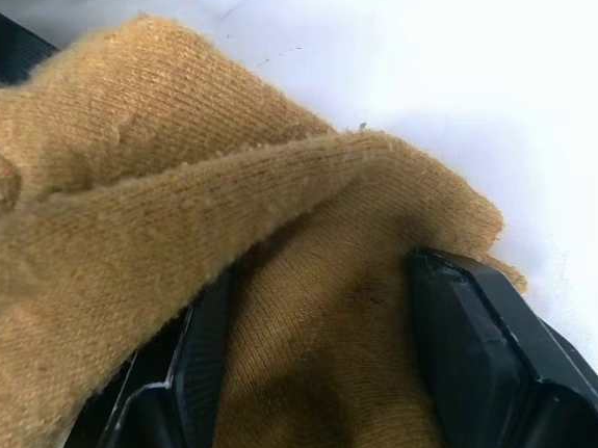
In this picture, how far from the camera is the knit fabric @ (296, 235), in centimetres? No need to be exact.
I'd say 9 centimetres.
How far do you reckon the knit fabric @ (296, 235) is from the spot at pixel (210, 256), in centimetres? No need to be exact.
It comes to 3 centimetres.
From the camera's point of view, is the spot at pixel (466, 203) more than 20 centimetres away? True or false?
False.
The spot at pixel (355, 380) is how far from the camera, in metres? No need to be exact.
The camera is 0.08 metres from the spot at pixel (355, 380).
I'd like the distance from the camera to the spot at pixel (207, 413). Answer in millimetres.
The spot at pixel (207, 413) sits about 67 millimetres away.
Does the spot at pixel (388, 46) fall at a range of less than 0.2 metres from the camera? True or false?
True.
